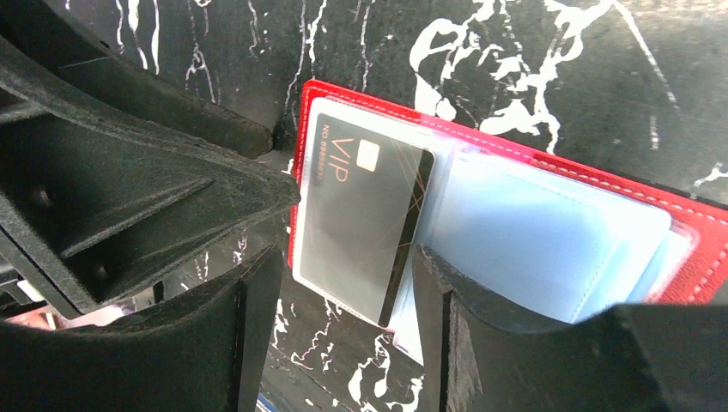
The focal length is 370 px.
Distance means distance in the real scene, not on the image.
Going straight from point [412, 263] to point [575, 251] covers 6 cm.
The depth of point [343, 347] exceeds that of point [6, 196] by 12 cm.
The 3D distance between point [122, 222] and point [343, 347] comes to 14 cm.
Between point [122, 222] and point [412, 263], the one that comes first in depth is point [122, 222].
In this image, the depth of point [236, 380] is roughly 9 cm.
